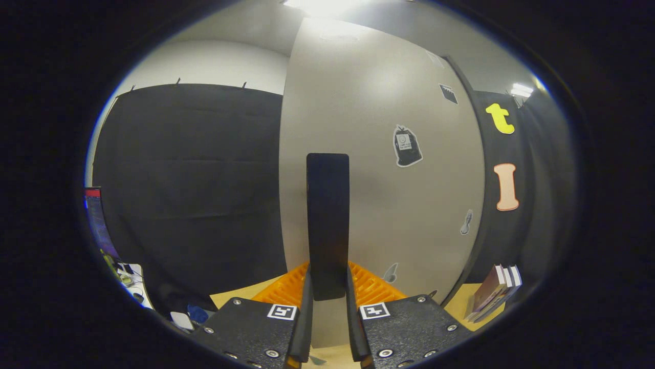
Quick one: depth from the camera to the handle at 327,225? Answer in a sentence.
From the lens, the handle at 327,225 is about 12.2 centimeters away.

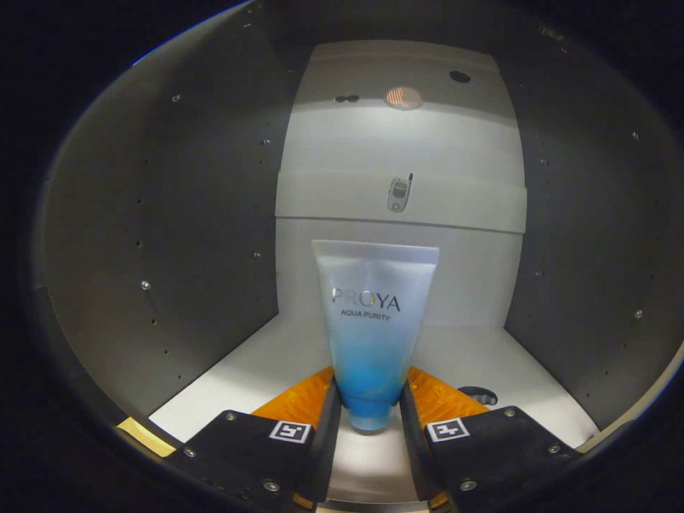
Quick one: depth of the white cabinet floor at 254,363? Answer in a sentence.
From the lens, the white cabinet floor at 254,363 is about 20.3 centimeters away.

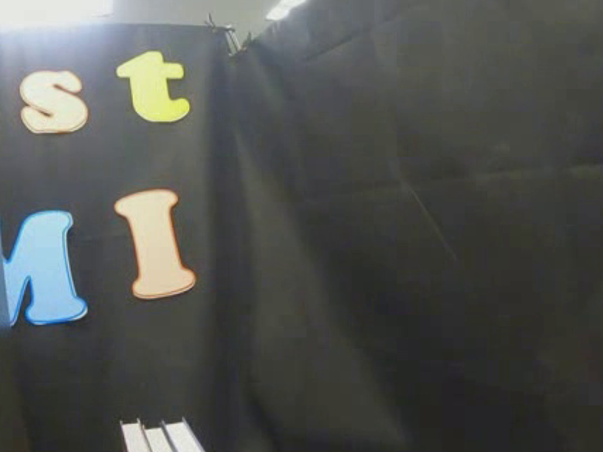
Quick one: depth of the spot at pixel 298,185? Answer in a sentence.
From the lens, the spot at pixel 298,185 is about 116.1 centimeters away.

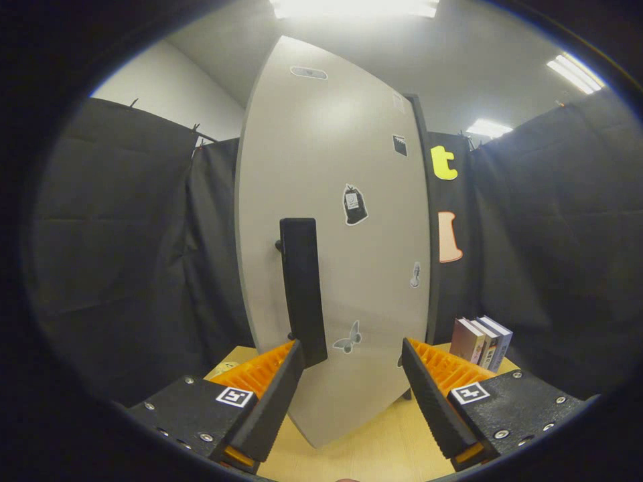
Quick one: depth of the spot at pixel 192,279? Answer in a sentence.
From the lens, the spot at pixel 192,279 is about 96.9 centimeters away.

